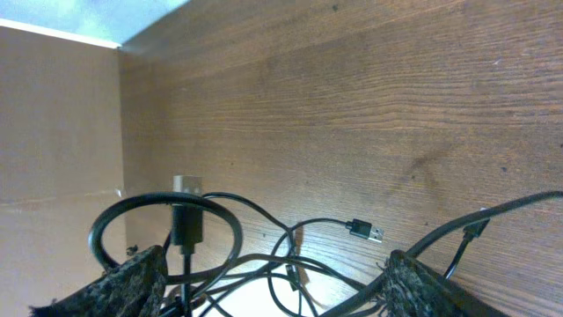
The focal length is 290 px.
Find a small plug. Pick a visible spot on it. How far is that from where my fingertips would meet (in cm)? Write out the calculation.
Where the fingertips would meet: pixel (278, 262), depth ≈ 9.5 cm
Small plug: pixel (361, 228), depth ≈ 32.0 cm
Forward = object depth − fingertip depth = 32.0 − 9.5 = 22.5 cm
Right of the fingertips ≈ 9.2 cm
Down from the fingertips ≈ 4.4 cm
Distance = √(forward² + right² + down²) = √(22.5² + 9.2² + 4.4²) = 24.7 cm
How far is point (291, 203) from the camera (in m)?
0.39
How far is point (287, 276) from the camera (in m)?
0.40
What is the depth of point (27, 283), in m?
0.70
